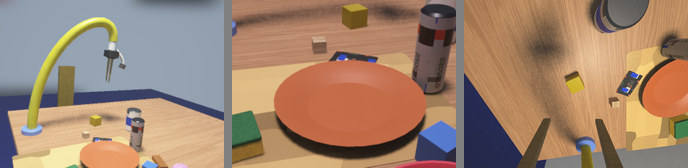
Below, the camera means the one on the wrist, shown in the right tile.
- the can at column 619, row 14 offset from gripper (L/R) (cm; positive means right): 7.6
- the card at column 629, row 83 offset from gripper (L/R) (cm; count right as positive): 18.5
- the cube at column 614, row 102 lateral offset from jaws (cm; count right as positive): 13.5
- fingertip distance (the block at column 575, row 83) (cm): 19.5
- lateral correction for the plate at column 668, row 90 (cm; use signs: + is right): 32.4
- fingertips to the cube at column 614, row 102 along approach axis (cm): 21.7
- vertical error from the gripper's centerline to the can at column 619, row 14, wrist view (cm; count up as positive): 12.0
